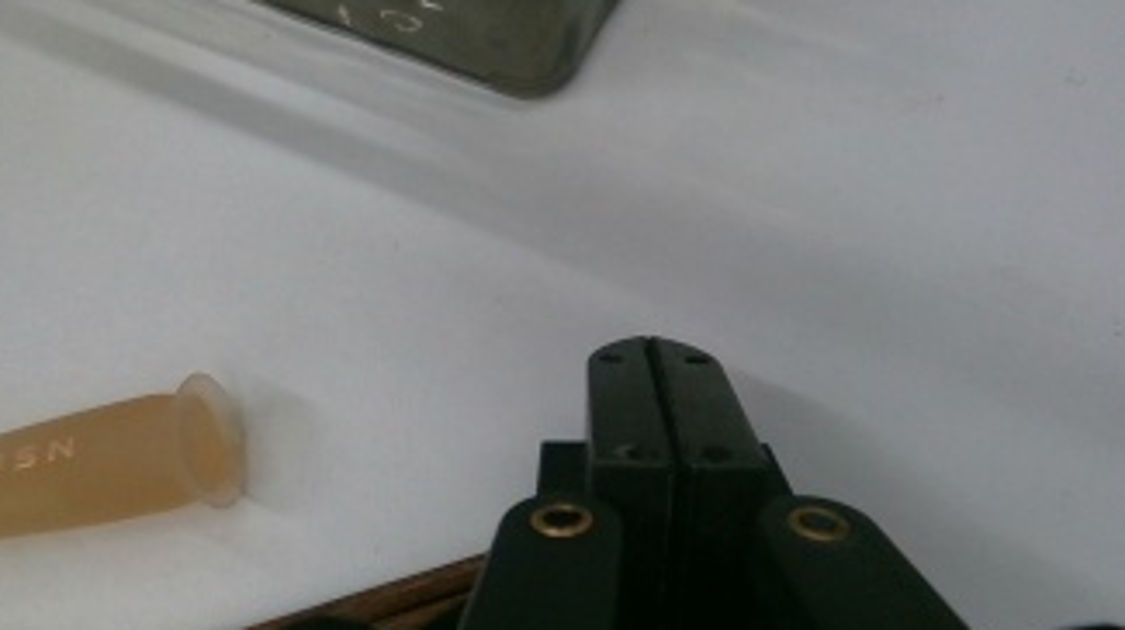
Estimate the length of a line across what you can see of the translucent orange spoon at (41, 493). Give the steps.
Real span ~ 1.6 cm
Endpoints: (31, 425), (48, 531)
Span in the image = sqrt((48 - 31)**2 + (531 - 425)**2) = 107 px
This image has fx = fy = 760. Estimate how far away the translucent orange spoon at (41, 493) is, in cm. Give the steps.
Depth = focal length * real span / span in the image = 760 * 1.6 / 107 = 11.4 cm
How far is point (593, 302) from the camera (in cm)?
13.4
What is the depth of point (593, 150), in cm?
14.6
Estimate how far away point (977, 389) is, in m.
0.12
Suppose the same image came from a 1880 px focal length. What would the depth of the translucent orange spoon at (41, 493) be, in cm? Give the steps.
Depth = focal length * real span / span in the image = 1880 * 1.6 / 107 = 28.1 cm
